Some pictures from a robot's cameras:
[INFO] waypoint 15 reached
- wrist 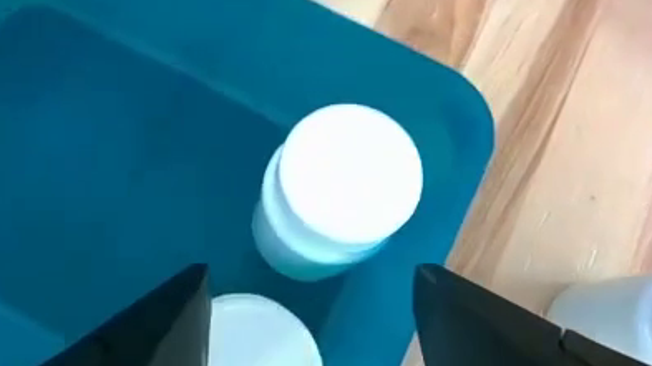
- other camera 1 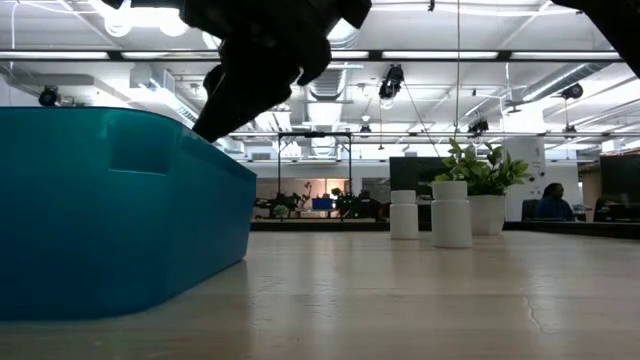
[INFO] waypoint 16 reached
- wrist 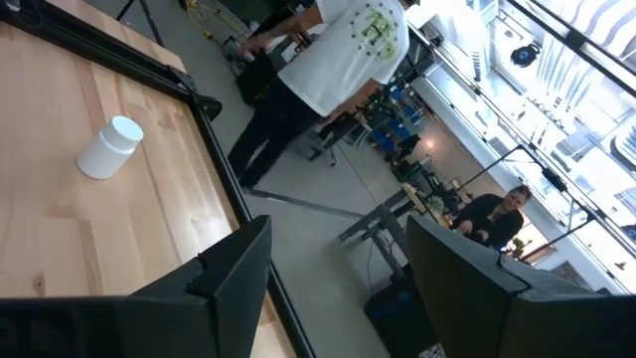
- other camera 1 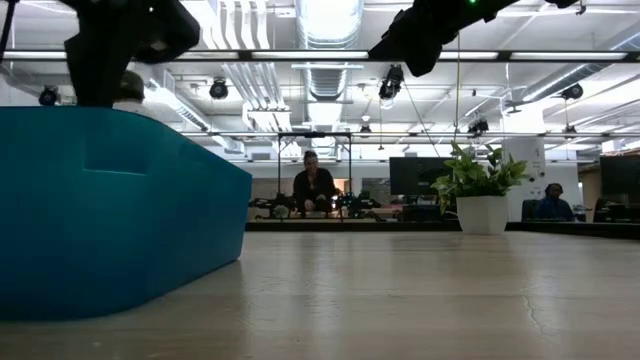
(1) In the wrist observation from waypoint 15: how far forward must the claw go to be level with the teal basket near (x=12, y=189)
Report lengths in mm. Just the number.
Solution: 88
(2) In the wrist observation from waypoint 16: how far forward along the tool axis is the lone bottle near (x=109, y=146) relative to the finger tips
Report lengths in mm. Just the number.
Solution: 240
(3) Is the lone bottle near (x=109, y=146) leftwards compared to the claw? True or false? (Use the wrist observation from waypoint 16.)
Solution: true
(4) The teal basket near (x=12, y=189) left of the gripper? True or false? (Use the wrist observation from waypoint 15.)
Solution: true
